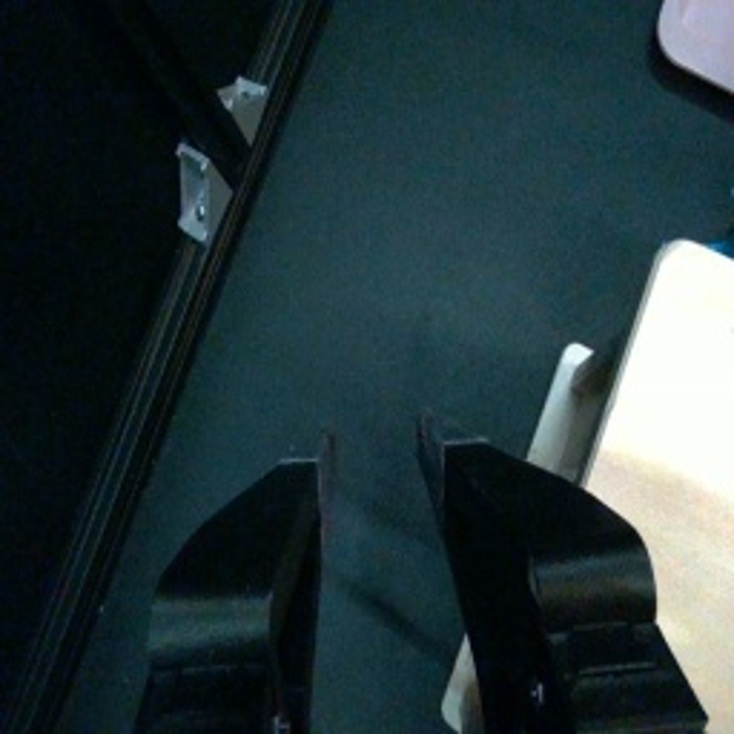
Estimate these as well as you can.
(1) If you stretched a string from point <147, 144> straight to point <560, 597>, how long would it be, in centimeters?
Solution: Estimated: 26.4 centimeters.
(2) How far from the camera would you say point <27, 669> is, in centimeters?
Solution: That's 26.4 centimeters.
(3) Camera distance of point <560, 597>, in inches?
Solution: About 2.4 inches from the camera.
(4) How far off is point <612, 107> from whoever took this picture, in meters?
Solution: That's 0.258 meters.
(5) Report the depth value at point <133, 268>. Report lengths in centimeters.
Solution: Looks like 26.4 centimeters.
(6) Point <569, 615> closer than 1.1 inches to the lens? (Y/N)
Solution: N
